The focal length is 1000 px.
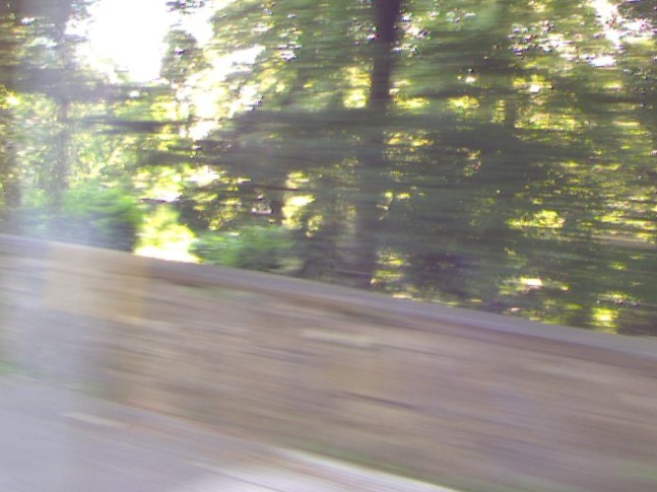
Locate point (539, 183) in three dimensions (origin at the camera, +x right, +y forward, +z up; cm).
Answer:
(167, 800, 48)

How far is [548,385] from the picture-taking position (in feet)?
15.0

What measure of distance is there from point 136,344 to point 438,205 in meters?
2.50

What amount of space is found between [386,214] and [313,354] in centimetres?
204

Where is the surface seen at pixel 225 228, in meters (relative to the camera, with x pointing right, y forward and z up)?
(-0.90, 8.76, 0.14)

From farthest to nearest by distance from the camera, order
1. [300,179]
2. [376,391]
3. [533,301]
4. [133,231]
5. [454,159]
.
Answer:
1. [133,231]
2. [454,159]
3. [300,179]
4. [533,301]
5. [376,391]

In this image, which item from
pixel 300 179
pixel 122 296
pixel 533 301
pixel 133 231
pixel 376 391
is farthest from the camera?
pixel 133 231

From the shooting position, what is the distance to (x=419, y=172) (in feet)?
27.9

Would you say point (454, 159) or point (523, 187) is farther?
point (454, 159)

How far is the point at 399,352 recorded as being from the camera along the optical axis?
4939 mm

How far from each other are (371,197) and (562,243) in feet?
4.66

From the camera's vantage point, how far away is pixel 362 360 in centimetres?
502

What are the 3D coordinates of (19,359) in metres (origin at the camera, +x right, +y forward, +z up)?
(-1.95, 6.30, -0.69)

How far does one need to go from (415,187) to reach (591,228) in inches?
50.4

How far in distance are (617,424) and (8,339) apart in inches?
151

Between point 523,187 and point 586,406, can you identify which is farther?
point 523,187

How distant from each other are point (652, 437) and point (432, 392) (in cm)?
103

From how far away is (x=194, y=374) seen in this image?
5581 millimetres

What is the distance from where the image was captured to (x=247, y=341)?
539cm

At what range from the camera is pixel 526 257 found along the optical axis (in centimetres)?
656

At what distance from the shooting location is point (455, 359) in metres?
4.81

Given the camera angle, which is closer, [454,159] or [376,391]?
[376,391]

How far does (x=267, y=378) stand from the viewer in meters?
5.31
